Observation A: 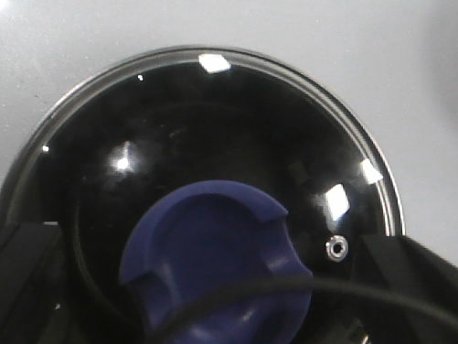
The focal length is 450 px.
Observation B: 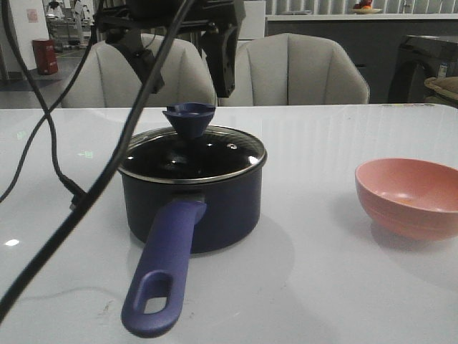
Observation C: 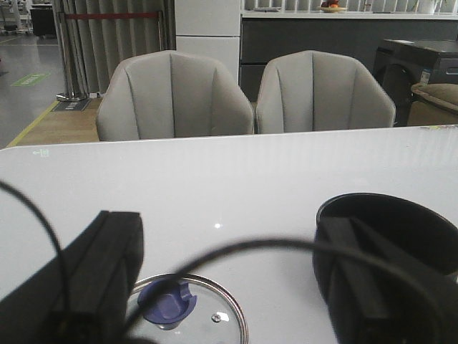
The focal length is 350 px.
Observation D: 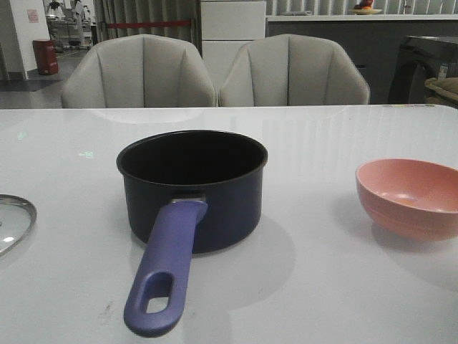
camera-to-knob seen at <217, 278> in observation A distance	13.9 cm.
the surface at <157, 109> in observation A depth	20.1 cm.
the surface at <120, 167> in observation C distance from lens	75.1 cm.
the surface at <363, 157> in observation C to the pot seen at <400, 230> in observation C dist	35.6 cm.
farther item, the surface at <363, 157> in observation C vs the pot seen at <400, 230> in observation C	The surface at <363, 157> in observation C.
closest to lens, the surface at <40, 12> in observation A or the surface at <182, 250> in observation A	The surface at <182, 250> in observation A.
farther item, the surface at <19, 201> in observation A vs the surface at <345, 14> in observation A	The surface at <345, 14> in observation A.
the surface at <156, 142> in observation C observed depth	87.6 cm.
